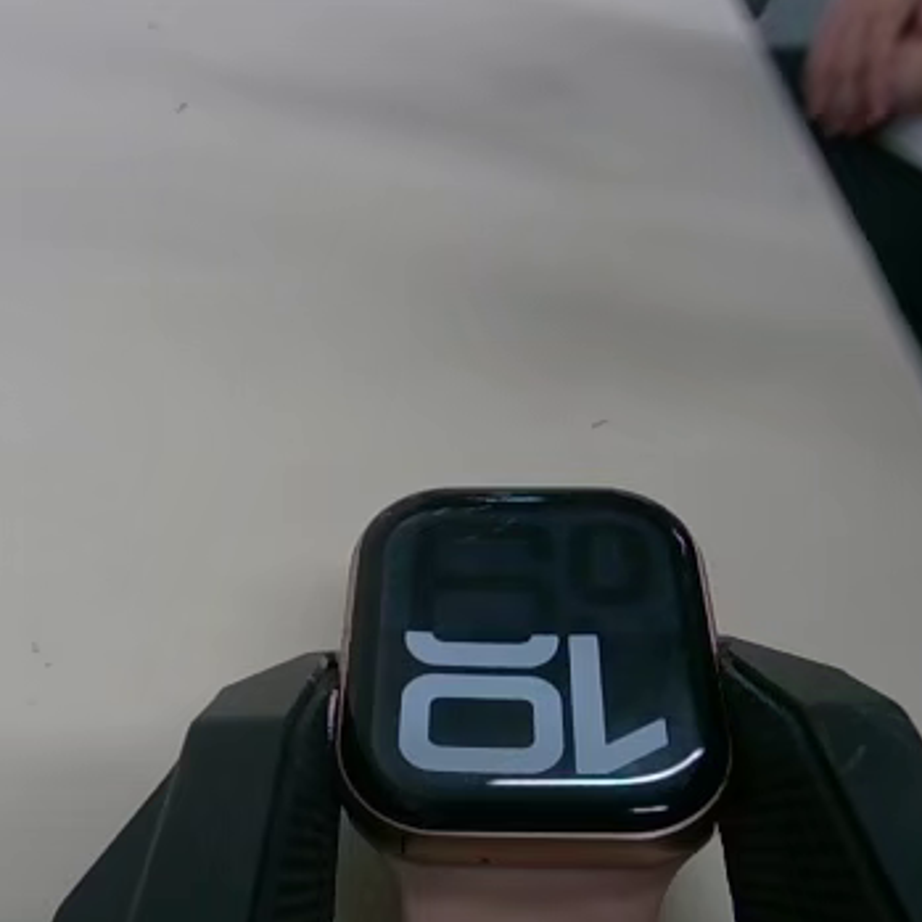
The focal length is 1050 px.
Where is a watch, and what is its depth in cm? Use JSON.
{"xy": [534, 751], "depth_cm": 8.6}
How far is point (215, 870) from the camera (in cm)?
6.5
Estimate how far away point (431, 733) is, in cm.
8.8
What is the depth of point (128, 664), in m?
0.13
